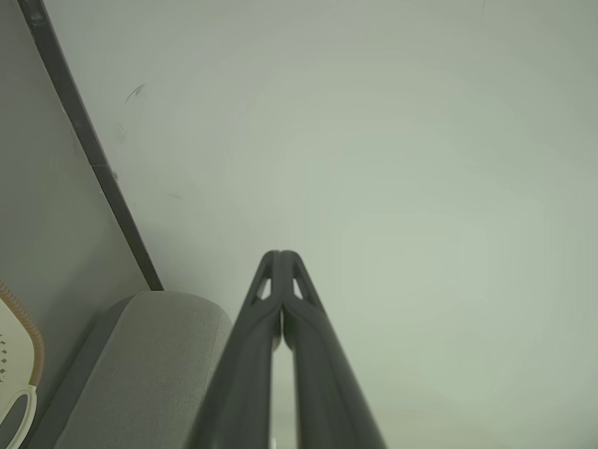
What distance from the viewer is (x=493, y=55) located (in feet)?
1.676

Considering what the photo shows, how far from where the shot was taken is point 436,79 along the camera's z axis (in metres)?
0.539

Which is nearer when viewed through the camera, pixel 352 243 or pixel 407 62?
pixel 407 62

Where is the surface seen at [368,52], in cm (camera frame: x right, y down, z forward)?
(11.8, -29.2, 52.6)

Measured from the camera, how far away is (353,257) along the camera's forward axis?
0.709 meters

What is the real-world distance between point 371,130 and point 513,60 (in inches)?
9.84

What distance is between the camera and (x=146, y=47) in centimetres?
53.4

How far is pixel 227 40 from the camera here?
1.733ft

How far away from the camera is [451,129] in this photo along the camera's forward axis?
22.64 inches

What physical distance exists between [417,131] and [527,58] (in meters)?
0.200

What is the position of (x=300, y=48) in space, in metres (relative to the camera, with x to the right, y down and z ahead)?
(0.003, -0.301, 0.528)

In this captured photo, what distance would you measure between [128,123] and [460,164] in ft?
2.131

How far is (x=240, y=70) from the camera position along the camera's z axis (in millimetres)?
548

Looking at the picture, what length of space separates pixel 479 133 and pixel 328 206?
312 mm

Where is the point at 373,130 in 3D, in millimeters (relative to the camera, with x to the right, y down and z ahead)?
(141, -176, 585)

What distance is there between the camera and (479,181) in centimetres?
61.1

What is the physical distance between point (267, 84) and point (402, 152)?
0.932 feet

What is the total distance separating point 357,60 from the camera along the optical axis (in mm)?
533

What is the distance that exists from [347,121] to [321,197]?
160mm

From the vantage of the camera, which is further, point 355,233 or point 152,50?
point 355,233
